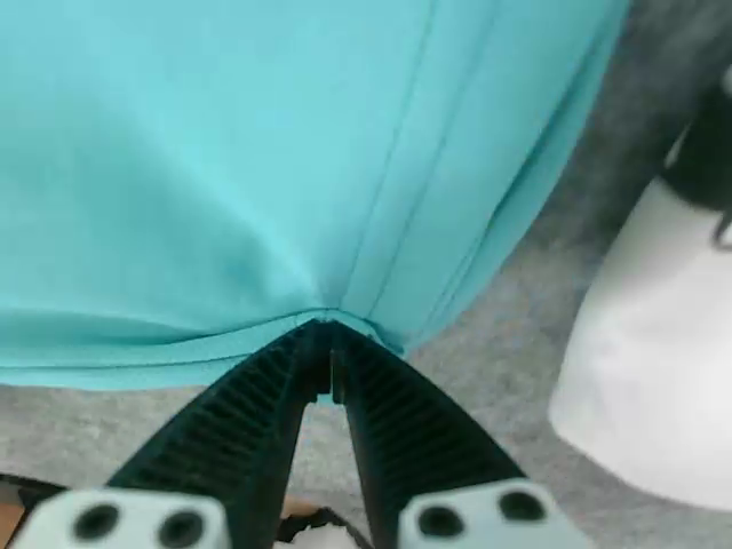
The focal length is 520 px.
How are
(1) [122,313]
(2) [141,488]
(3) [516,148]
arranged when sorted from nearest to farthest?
(2) [141,488] < (3) [516,148] < (1) [122,313]

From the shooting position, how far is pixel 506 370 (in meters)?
0.161

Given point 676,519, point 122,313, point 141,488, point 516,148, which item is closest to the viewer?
point 141,488

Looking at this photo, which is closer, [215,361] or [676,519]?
[215,361]

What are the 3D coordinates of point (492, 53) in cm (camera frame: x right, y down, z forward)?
(2.3, -3.8, 9.2)

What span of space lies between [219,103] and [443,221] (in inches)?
2.13

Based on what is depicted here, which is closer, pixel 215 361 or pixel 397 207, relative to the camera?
pixel 397 207

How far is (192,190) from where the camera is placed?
12.2cm

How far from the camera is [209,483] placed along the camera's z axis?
82 mm

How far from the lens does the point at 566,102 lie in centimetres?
9.6

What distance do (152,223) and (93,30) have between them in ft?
0.152

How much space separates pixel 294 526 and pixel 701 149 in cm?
25.7

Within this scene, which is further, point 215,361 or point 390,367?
point 215,361

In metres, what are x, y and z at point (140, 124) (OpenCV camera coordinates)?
(-0.047, -0.031, 0.112)

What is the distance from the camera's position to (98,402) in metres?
0.205

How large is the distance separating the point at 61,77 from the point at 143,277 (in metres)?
0.055

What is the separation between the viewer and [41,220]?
13.3 centimetres

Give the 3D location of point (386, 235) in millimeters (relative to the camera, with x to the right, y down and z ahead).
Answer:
(6, -8, 122)

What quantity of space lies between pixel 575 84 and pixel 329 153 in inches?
1.93

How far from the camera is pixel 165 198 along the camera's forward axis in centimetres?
12.5

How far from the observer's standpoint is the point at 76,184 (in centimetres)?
12.5

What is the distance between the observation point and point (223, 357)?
0.505 ft
